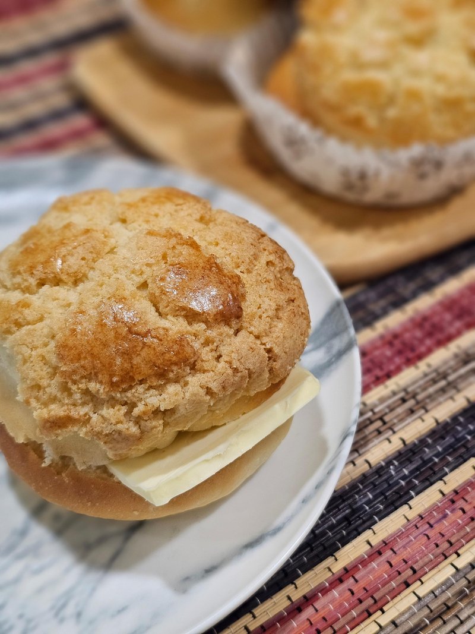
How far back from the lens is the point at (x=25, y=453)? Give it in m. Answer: 0.249 meters.
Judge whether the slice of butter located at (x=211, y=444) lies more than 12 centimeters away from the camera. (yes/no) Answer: Yes.
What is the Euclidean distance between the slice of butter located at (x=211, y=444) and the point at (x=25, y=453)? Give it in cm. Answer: 5.4 centimeters.
